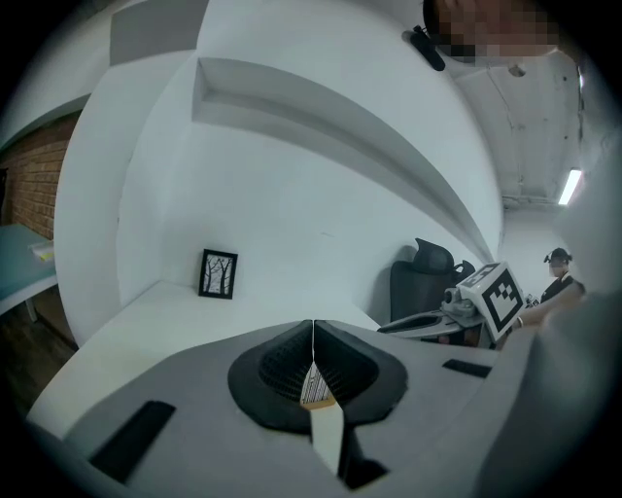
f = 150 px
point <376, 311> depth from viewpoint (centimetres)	74.1
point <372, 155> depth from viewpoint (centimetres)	56.9
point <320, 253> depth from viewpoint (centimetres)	56.2
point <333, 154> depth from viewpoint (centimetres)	51.1
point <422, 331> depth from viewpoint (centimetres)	13.9
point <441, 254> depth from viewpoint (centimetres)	68.1
